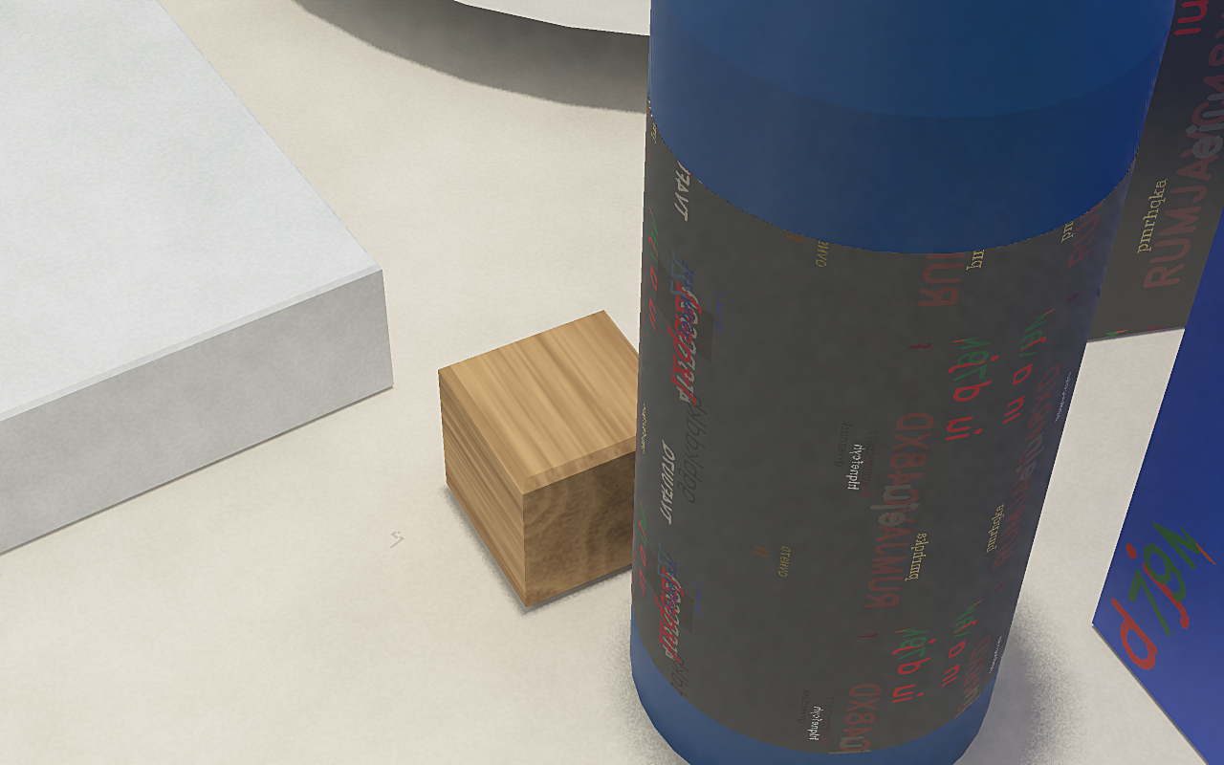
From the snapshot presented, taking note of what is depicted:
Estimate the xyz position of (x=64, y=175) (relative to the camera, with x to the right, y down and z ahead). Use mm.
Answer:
(-96, -36, 328)

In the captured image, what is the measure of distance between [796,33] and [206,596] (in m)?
0.158

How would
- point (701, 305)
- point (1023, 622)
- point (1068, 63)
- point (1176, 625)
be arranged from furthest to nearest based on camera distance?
point (1023, 622) > point (1176, 625) > point (701, 305) > point (1068, 63)

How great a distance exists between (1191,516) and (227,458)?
159 millimetres

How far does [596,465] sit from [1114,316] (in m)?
0.113

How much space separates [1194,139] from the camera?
312mm

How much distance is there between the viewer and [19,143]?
1.095 ft

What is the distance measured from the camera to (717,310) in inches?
8.39

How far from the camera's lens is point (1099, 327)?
1.117ft

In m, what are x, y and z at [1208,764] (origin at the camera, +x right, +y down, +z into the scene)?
(0.089, 0.057, 0.279)

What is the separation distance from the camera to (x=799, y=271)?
0.201 meters

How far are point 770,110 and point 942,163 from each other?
0.018 metres

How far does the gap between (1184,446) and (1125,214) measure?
7.3 centimetres

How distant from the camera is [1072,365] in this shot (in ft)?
0.738

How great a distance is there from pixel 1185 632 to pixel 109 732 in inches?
6.32

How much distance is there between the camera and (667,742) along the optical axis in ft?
0.919

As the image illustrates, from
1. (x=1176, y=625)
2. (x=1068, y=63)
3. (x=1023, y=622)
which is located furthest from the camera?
(x=1023, y=622)

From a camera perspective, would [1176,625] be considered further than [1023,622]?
No

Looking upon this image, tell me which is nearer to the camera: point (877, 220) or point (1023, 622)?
point (877, 220)

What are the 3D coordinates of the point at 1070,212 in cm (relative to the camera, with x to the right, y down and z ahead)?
(4.9, -1.8, 19.9)

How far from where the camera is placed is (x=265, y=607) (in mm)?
297

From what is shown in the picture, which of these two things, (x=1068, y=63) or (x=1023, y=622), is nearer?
(x=1068, y=63)

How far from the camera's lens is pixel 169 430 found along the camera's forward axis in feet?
1.010
